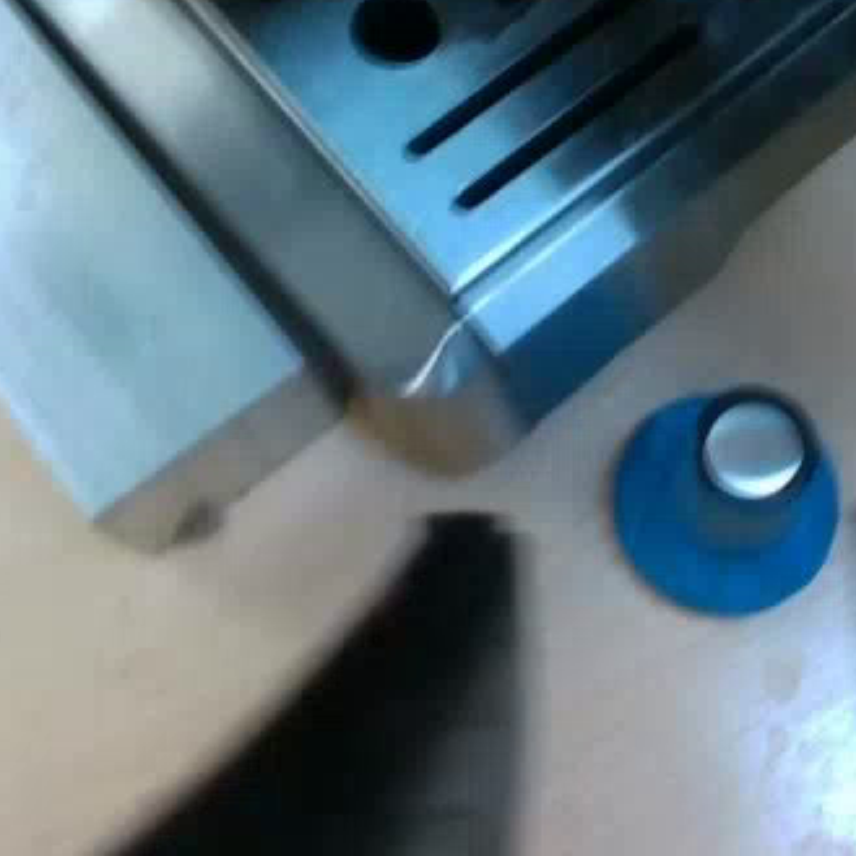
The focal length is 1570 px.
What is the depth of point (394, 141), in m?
0.32
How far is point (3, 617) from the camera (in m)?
0.34
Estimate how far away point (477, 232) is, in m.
0.32
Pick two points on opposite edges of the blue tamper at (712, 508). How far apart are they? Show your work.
Physical size ≈ 5.1 cm
Opposite edges: (612, 529), (836, 482)
Size in the image = √((836 − 612)² + (529 − 482)²) = 229 px
